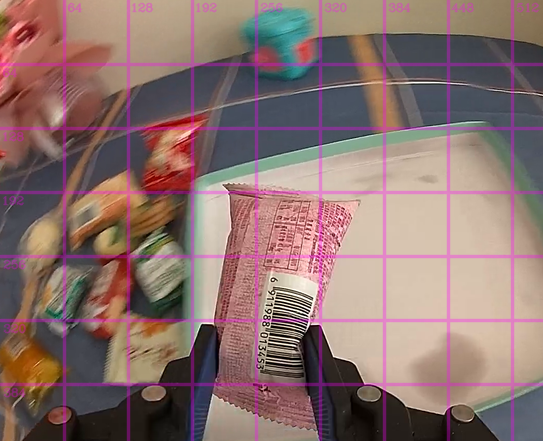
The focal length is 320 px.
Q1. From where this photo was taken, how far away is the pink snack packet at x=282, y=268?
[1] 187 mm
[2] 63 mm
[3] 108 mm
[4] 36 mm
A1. 3

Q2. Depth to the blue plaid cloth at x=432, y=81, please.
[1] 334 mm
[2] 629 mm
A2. 1

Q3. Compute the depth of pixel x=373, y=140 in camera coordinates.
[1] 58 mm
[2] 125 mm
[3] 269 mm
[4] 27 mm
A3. 3

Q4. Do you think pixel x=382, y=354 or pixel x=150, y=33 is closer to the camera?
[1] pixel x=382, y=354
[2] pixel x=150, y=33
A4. 1

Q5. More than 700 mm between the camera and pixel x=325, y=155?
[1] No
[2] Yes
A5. 1

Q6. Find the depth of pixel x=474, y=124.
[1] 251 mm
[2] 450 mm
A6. 1

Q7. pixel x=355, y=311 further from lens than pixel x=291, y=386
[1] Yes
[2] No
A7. 1

